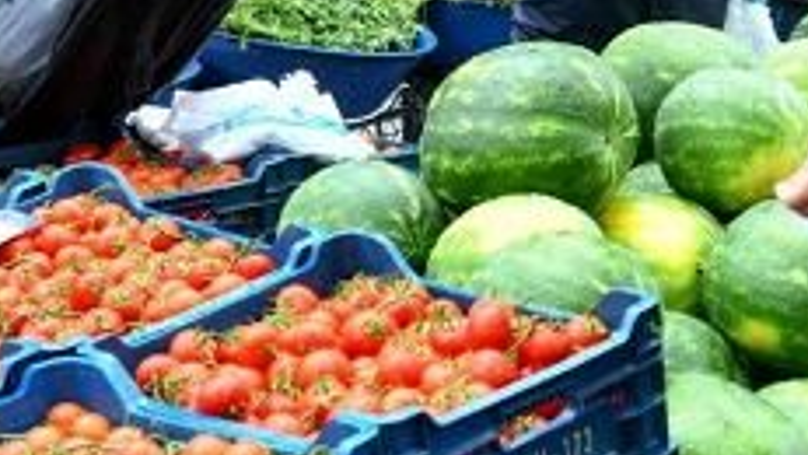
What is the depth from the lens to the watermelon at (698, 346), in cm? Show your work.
Edges: (664, 366), (741, 366)
Physical size parallel to the image plane ≈ 14.9 cm
Apparent size = 741 − 664 = 77 px
Focal length ≈ 2120 px
Distance = focal length × physical size ÷ apparent size = 2120 × 14.9 ÷ 77 = 410.2 cm
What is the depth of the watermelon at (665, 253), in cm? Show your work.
Edges: (608, 201), (697, 304)
Physical size parallel to the image plane ≈ 28.1 cm
Apparent size = √((697 − 608)² + (304 − 201)²) = 136 px
Distance = focal length × physical size ÷ apparent size = 2120 × 28.1 ÷ 136 = 438.0 cm
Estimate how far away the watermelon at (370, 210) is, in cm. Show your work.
Edges: (292, 192), (441, 228)
Physical size parallel to the image plane ≈ 32.1 cm
Apparent size = √((441 − 292)² + (228 − 192)²) = 153 px
Distance = focal length × physical size ÷ apparent size = 2120 × 32.1 ÷ 153 = 444.8 cm
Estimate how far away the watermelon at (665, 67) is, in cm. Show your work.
Edges: (640, 151), (754, 53)
Physical size parallel to the image plane ≈ 34.7 cm
Apparent size = √((754 − 640)² + (151 − 53)²) = 150 px
Distance = focal length × physical size ÷ apparent size = 2120 × 34.7 ÷ 150 = 490.4 cm
